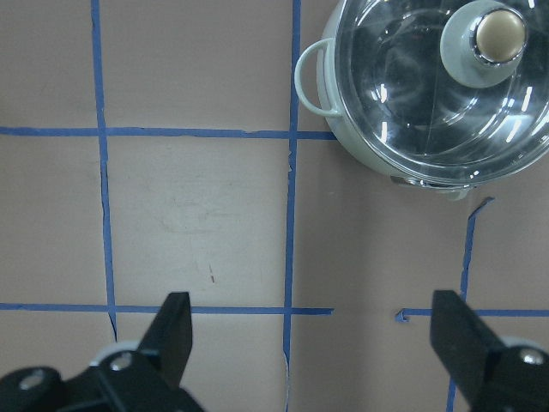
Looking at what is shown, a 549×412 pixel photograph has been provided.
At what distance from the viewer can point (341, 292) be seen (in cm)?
54.7

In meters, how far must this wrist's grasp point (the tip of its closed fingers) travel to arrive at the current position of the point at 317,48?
0.283

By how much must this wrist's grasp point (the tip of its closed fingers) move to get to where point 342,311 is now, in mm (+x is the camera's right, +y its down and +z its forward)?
(73, 108, 393)

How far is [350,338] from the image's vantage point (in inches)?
22.06

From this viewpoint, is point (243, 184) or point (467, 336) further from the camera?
point (243, 184)

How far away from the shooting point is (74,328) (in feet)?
1.805

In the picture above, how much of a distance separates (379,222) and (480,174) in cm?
16.7

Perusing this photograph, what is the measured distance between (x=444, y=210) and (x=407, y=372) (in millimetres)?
239

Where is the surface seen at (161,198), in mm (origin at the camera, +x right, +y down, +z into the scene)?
(-155, -8, 519)

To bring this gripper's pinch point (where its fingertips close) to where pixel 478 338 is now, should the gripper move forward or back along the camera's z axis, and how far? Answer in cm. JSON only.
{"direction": "back", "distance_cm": 4.9}

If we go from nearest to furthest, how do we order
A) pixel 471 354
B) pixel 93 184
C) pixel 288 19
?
pixel 471 354 → pixel 288 19 → pixel 93 184

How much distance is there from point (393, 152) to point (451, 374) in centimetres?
27.6

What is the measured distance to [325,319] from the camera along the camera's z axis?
0.555 metres

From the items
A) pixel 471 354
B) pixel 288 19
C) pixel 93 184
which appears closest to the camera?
pixel 471 354

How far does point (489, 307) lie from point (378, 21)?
16.01 inches

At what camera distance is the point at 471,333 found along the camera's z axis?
11.4cm

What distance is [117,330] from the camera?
55.2 centimetres

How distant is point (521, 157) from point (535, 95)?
0.072 m

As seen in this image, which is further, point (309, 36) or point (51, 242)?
point (51, 242)

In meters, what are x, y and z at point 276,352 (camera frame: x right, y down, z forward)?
(-0.007, 0.207, 0.562)

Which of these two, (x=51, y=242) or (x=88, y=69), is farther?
(x=51, y=242)

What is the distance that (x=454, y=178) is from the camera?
38.3 centimetres

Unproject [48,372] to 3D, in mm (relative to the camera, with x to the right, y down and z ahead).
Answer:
(-56, 41, 96)

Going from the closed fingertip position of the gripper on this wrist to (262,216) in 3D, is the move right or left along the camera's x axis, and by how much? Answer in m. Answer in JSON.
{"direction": "left", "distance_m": 0.036}

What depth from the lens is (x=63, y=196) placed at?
516mm

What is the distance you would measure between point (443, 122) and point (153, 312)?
0.441 metres

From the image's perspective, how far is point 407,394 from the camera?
578mm
